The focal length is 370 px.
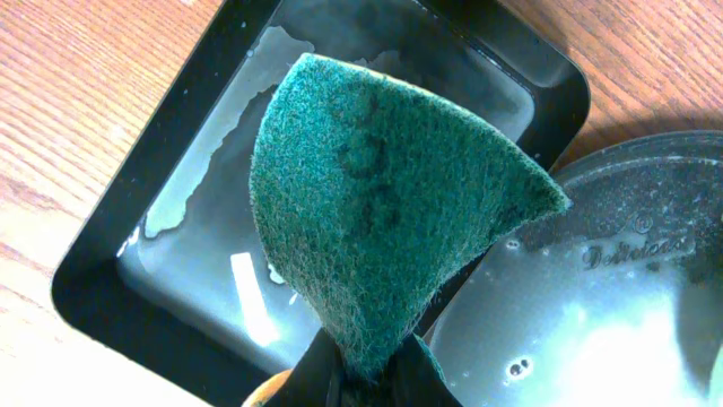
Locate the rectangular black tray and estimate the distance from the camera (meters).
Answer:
(92, 300), 0.214 meters

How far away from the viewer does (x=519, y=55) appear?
21.5cm

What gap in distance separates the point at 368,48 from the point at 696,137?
8.67 inches

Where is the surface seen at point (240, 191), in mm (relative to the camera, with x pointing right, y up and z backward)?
(-78, 8, -232)

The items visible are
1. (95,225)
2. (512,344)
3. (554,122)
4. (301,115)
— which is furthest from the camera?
(512,344)

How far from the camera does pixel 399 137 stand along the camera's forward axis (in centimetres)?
7.3

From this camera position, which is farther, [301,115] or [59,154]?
[59,154]

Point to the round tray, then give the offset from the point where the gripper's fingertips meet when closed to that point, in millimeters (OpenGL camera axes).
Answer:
[611, 295], offset (171, -29, -155)

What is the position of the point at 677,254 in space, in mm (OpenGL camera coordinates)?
(215, -35, -249)

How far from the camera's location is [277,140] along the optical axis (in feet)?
0.253

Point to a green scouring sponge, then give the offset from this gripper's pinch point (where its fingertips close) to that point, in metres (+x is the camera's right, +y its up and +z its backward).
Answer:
[384, 204], offset (0.005, 0.034, 0.024)

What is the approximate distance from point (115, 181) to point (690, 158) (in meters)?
0.347

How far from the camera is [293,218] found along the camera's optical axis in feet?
0.244

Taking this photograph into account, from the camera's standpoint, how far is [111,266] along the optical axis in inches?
9.06

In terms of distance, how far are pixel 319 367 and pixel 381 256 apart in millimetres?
23

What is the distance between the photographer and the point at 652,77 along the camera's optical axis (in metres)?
0.239

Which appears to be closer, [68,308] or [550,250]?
[68,308]

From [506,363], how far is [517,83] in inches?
7.42

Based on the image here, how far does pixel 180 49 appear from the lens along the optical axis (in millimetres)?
220

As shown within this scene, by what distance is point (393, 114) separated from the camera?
0.242ft
